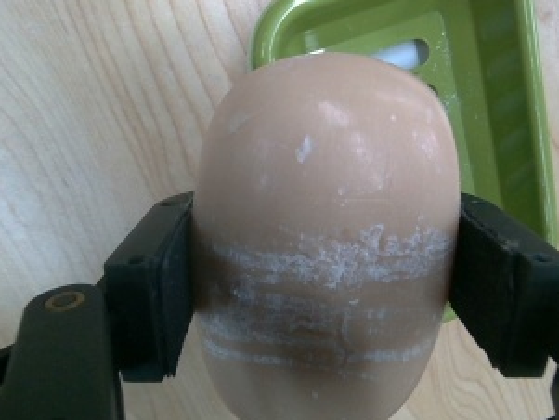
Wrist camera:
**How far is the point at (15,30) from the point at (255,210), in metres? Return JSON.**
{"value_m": 0.127}

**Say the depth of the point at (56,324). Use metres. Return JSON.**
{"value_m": 0.062}

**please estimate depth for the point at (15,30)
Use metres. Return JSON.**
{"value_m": 0.142}

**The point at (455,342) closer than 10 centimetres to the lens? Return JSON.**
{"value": false}

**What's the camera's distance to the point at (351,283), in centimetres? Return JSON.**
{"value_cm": 7.3}

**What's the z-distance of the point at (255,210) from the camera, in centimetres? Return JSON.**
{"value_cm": 7.2}

